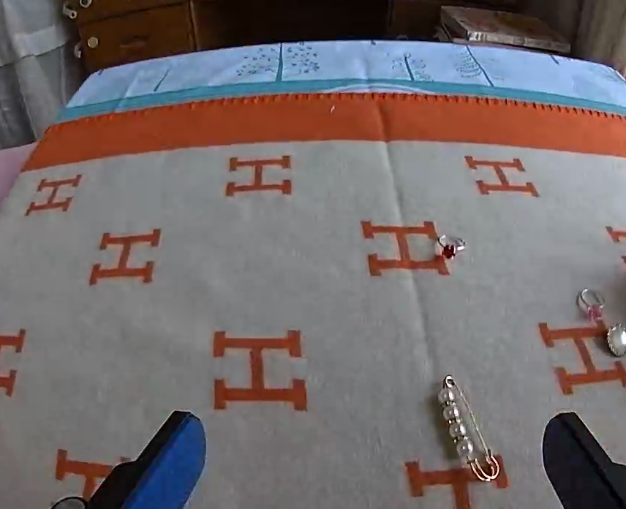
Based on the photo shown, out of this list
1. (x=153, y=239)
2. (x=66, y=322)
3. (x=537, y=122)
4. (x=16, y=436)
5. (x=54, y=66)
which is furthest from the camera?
(x=54, y=66)

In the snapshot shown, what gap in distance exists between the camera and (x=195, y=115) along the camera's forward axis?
1.230ft

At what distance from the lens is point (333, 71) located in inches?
16.51

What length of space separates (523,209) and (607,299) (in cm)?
8.5

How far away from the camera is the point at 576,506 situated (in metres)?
0.07

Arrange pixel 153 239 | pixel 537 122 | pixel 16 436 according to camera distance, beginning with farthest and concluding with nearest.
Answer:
pixel 537 122 → pixel 153 239 → pixel 16 436

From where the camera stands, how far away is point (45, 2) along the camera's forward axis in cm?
93.7

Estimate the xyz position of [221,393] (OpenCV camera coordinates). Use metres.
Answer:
(-0.046, 0.066, 0.207)

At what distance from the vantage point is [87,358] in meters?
0.22

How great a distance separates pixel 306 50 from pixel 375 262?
31.3 centimetres

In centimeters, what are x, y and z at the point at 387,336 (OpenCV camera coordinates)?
(3.8, 4.1, 22.3)

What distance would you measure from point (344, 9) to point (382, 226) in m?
1.02

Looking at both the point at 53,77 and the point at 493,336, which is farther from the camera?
the point at 53,77

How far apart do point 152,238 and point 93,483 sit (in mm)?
156

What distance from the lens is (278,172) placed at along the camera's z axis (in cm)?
31.4

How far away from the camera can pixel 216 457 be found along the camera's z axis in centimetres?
18.6

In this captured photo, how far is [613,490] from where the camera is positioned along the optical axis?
2.49 inches

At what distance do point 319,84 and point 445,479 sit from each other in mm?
349

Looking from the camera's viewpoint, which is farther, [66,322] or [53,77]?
[53,77]

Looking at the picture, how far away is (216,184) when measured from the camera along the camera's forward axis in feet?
1.01

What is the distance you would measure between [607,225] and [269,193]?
23.8 cm

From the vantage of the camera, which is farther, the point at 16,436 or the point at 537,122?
the point at 537,122

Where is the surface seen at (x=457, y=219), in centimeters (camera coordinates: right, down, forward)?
(9.1, -2.4, 27.6)
